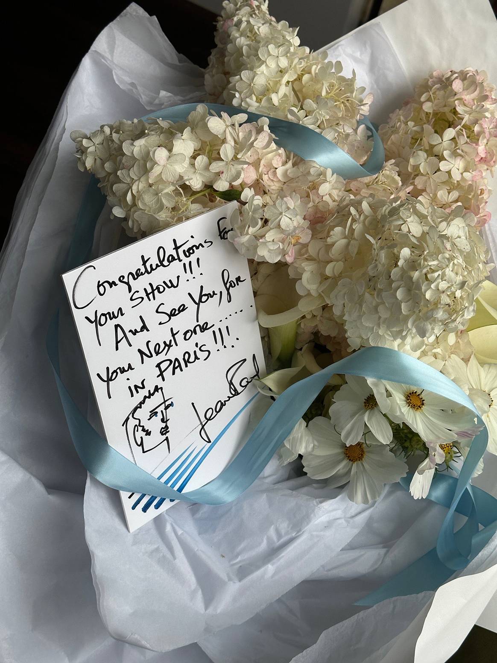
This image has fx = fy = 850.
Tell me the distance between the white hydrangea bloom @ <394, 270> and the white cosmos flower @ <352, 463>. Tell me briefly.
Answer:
I'd say 17.9 cm.
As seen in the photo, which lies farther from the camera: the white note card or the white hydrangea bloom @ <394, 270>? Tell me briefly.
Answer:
The white note card is further.
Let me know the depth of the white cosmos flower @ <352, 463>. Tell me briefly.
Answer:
The depth is 66.6 cm.
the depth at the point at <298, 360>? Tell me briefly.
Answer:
Estimated at 68.0 cm.
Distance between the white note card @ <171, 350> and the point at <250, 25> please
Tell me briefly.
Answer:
I'd say 28.6 cm.
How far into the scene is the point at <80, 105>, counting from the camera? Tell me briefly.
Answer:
75.4 cm, roughly.
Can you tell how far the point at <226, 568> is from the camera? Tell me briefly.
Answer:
Roughly 66.1 cm from the viewpoint.
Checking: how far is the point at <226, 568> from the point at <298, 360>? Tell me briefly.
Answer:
Best guess: 17.1 cm.
